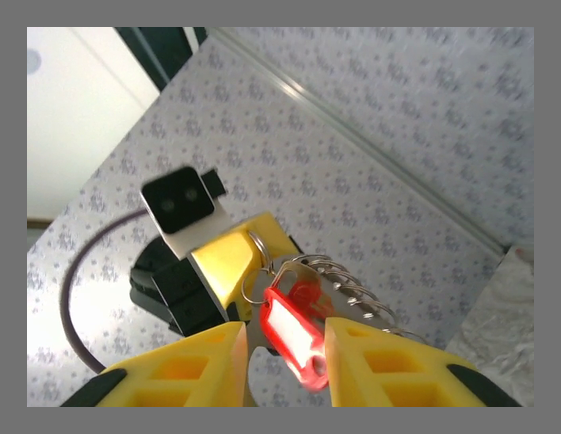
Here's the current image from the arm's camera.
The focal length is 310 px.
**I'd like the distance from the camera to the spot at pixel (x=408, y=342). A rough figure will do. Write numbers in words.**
Seven centimetres.

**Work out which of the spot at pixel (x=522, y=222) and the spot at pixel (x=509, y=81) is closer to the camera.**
The spot at pixel (x=509, y=81).

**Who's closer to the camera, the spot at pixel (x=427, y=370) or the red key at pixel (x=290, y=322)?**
The spot at pixel (x=427, y=370).

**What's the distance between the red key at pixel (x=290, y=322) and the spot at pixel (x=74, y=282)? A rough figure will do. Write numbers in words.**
Eighty centimetres.

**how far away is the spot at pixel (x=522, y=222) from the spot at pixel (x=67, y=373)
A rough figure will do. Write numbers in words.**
One hundred nine centimetres.

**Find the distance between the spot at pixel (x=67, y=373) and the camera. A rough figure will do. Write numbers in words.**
Seventy-two centimetres.

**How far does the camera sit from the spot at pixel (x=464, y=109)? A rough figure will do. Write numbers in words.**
Fifty-one centimetres.

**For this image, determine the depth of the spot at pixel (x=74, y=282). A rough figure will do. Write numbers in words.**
Seventy-three centimetres.

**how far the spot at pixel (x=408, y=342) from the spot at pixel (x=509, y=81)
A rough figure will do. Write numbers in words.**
Forty-nine centimetres.

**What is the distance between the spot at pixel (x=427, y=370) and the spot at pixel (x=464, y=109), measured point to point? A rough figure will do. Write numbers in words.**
Fifty-six centimetres.

